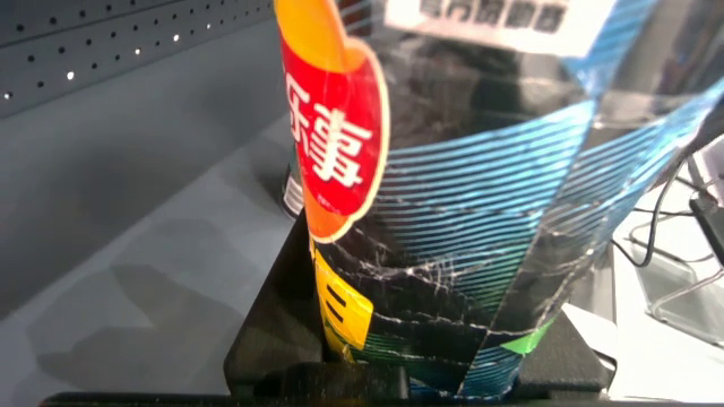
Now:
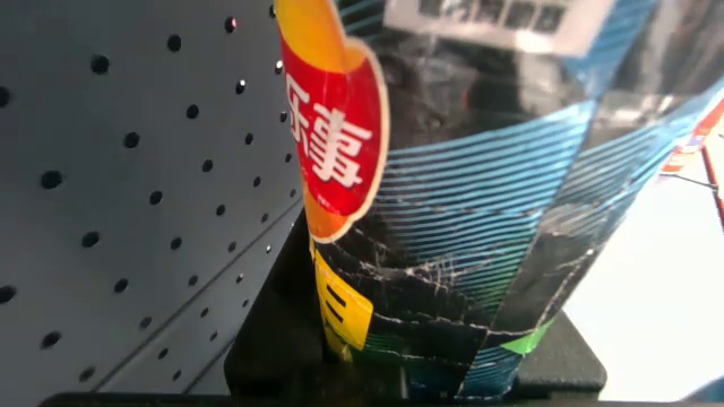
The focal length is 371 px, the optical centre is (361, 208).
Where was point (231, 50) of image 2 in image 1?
out of view
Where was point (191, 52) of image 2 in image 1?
out of view
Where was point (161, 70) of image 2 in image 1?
out of view
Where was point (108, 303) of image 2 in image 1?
out of view
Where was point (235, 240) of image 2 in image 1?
[54, 18]
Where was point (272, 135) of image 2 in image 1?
out of view
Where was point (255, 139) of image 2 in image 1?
out of view
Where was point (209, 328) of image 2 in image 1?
[33, 73]
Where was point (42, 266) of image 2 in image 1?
out of view
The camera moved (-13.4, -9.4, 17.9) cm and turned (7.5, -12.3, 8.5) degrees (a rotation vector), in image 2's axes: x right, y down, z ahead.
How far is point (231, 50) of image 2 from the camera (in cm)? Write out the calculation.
Same point in image 1: out of view, so can't triangulate
Estimated depth: about 14.3 cm
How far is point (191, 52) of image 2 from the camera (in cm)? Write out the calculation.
Same point in image 1: out of view, so can't triangulate
Estimated depth: about 12.8 cm
